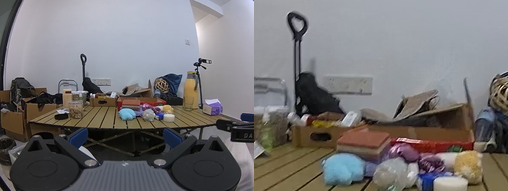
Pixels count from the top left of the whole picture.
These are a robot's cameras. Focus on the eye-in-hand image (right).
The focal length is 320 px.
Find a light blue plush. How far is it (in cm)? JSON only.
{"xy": [342, 169], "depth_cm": 60.7}
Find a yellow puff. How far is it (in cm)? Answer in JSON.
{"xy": [468, 164], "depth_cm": 63.9}
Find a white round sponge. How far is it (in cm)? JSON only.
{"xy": [451, 188], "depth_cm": 54.5}
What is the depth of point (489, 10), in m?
1.472
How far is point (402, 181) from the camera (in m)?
0.575
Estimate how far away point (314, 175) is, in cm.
66.0
